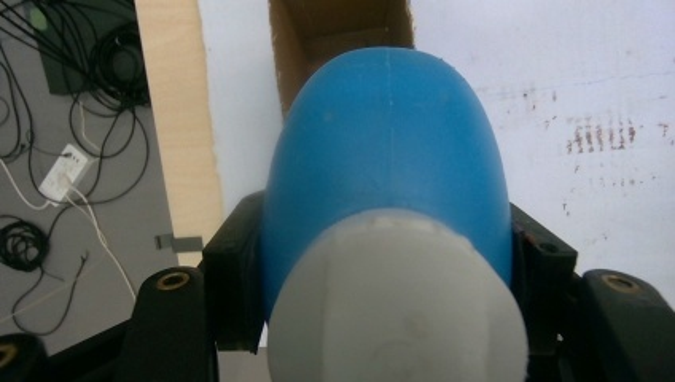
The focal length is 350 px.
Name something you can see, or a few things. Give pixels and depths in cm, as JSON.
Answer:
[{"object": "bottle", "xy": [387, 159], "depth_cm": 7.0}]

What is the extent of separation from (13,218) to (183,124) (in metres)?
1.260

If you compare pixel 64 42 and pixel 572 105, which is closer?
pixel 572 105

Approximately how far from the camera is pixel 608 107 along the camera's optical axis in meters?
0.382

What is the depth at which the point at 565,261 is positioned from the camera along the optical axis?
0.238 feet

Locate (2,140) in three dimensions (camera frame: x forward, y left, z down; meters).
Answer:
(1.195, 1.166, -0.175)

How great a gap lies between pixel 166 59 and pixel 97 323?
126.0cm

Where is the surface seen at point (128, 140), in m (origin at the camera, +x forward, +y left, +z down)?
(1.135, 0.693, -0.167)

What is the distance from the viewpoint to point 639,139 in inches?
15.08

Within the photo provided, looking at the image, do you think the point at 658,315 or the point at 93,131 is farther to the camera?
the point at 93,131

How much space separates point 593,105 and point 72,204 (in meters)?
1.474

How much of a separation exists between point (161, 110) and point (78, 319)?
125.1 centimetres

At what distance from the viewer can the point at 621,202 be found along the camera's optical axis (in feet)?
1.293

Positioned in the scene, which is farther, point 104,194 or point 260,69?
point 104,194

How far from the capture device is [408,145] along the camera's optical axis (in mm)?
70

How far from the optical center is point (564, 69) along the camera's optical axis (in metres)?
0.380

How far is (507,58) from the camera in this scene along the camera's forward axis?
38.5cm

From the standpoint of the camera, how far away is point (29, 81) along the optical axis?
1.144 meters
